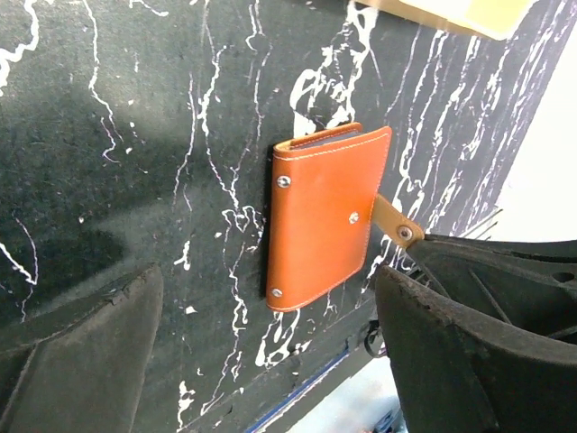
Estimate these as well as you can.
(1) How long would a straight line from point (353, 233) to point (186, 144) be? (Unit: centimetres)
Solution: ~13 centimetres.
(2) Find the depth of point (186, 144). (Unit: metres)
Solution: ~0.15 metres.
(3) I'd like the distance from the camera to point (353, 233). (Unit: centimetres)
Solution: ~25 centimetres.
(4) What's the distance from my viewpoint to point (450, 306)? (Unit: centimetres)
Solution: ~10 centimetres.
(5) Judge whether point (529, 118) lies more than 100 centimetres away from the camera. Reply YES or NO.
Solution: NO.
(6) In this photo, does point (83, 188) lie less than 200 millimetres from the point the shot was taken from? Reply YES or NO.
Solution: YES.
